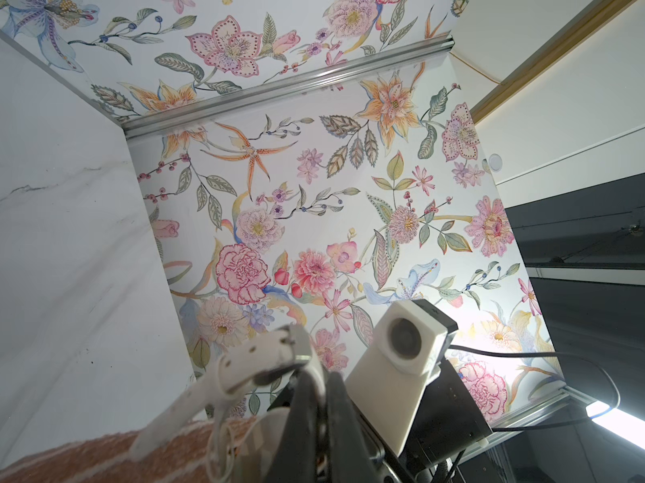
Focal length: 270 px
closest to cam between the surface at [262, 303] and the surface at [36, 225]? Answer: the surface at [36, 225]
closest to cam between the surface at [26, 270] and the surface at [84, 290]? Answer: the surface at [26, 270]
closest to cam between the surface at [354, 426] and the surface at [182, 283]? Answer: the surface at [354, 426]
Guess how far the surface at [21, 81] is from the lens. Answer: 0.393 m
